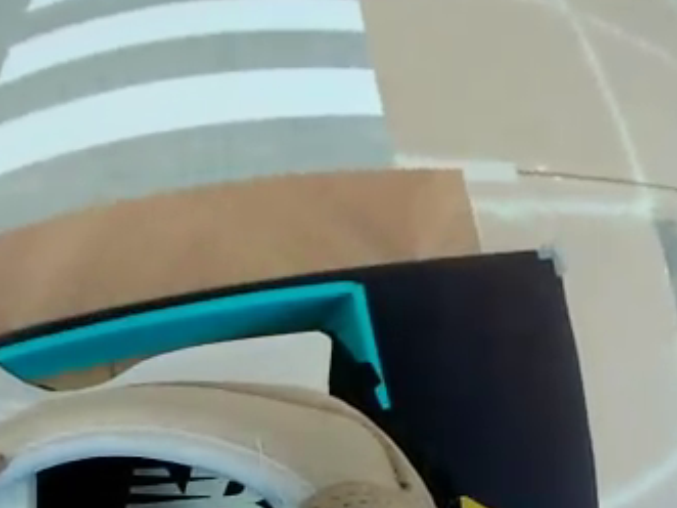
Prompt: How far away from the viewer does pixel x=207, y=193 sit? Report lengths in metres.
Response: 1.161

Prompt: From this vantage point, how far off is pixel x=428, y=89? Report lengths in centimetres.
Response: 156.3

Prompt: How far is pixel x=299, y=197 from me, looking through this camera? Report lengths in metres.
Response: 1.221

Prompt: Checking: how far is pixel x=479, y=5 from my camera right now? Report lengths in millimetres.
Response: 1836

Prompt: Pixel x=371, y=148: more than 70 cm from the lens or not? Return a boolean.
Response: true

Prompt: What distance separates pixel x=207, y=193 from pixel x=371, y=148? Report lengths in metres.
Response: 0.557

